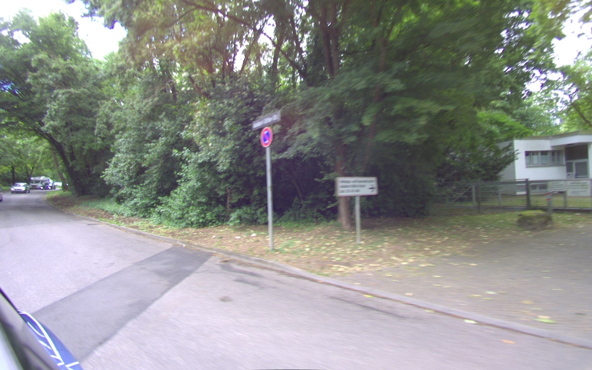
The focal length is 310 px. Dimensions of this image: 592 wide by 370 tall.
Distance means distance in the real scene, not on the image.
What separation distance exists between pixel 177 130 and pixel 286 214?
22.0 feet

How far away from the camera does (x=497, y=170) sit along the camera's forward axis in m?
20.5

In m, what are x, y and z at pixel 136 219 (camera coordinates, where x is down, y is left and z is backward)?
(1.57, 7.06, -14.05)

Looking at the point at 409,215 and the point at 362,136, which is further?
the point at 409,215

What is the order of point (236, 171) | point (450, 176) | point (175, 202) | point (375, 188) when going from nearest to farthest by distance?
point (375, 188)
point (236, 171)
point (175, 202)
point (450, 176)

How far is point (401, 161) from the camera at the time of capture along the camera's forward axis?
1021 centimetres

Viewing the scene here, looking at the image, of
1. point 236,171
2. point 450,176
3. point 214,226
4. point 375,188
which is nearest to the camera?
point 375,188

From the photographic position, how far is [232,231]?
9.28m

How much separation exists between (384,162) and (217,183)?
18.7 ft

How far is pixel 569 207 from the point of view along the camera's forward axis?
467 inches

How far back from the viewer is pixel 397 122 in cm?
679

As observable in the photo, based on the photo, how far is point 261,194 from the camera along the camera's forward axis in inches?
410

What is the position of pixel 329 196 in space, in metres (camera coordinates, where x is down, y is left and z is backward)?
(0.42, -1.29, -10.38)

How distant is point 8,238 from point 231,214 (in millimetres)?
7125

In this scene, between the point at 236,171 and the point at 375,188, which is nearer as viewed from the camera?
the point at 375,188

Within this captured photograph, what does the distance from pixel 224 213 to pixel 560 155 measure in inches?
1046

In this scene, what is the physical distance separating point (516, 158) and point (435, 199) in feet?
40.1

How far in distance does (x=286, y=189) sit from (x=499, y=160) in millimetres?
15341

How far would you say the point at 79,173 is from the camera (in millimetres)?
27646

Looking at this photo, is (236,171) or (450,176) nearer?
(236,171)

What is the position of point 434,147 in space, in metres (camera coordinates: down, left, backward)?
(-1.18, -4.75, -10.22)

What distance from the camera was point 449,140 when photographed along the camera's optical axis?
7788 millimetres

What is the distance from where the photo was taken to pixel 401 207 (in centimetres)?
1113
